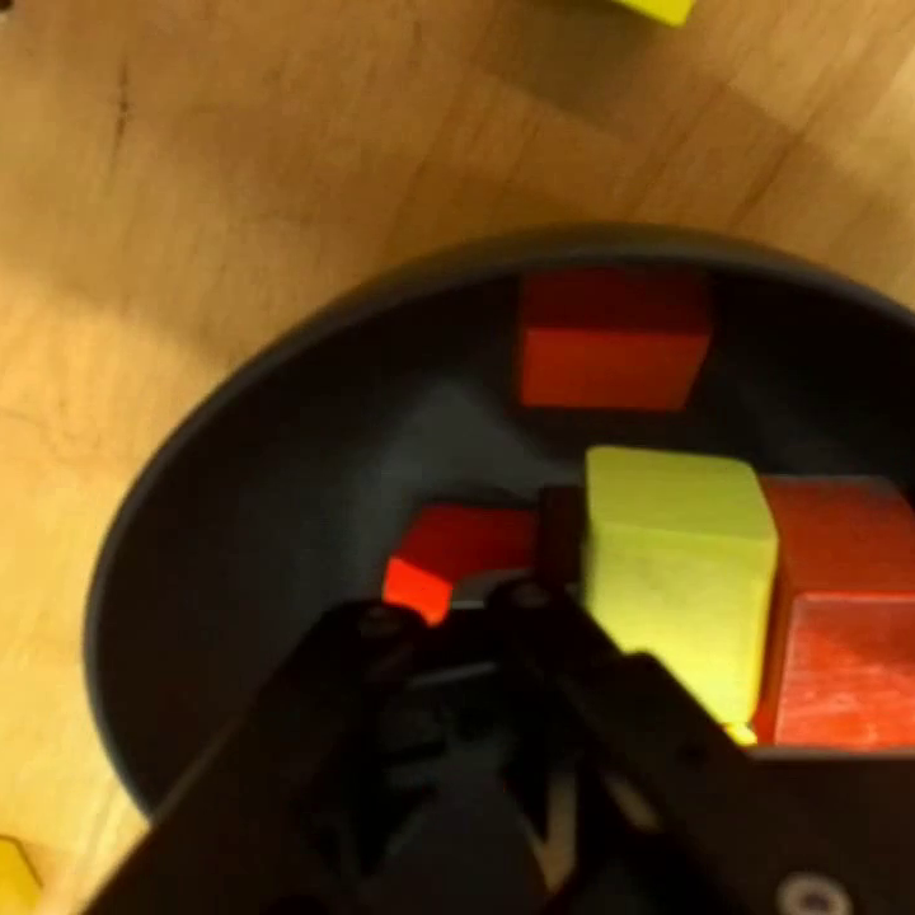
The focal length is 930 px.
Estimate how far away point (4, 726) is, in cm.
24.4
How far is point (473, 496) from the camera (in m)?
0.21
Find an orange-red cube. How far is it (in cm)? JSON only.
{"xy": [468, 542], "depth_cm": 20.0}
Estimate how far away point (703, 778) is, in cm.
8.2
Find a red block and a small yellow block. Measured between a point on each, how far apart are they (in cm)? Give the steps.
Red block: pixel (615, 322), depth ≈ 17.3 cm
Small yellow block: pixel (677, 576), depth ≈ 14.1 cm
Difference across the image ≈ 4.4 cm
Depth difference = 17.3 - 14.1 = 3.2 cm
Total distance = sqrt(difference across the image^2 + depth difference^2) = sqrt(4.4^2 + 3.2^2) = 5.4 cm
